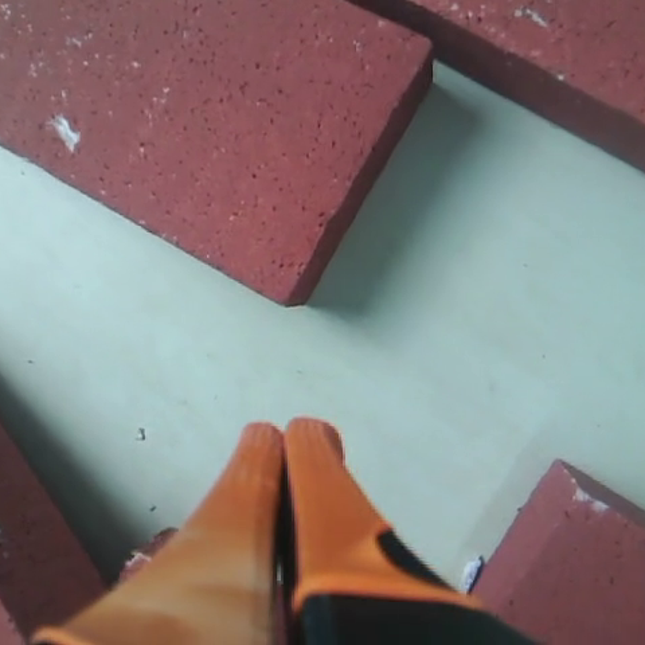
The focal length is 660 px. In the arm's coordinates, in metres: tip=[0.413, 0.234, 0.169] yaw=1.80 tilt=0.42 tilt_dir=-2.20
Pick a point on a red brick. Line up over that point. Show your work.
Red brick: at (239, 124)
Going straight down, the gripper lands at: (393, 349)
Error right in the picture ≈ -0.058 m
Error up in the picture ≈ 0.093 m
Picture right, in the arm's axes = (cos(yaw), sin(yaw)) = (cos(1.80), sin(1.80)) = (-0.227, 0.974)
Picture up, in the arm's axes = (-sin(yaw), cos(yaw)) = (-0.974, -0.227)
Move = error right × picture right + error up × picture up = -0.058 × (-0.227, 0.974) + 0.093 × (-0.974, -0.227) = (-0.077, -0.078) m
Target = tip + move = (0.413, 0.234) + (-0.077, -0.078) = (0.336, 0.156) m
Distance to move = √((-0.077)² + (-0.078)²) = 0.110 m
Lined up before moving (within 0.02 m)? 0.110 ≥ 0.02, so no
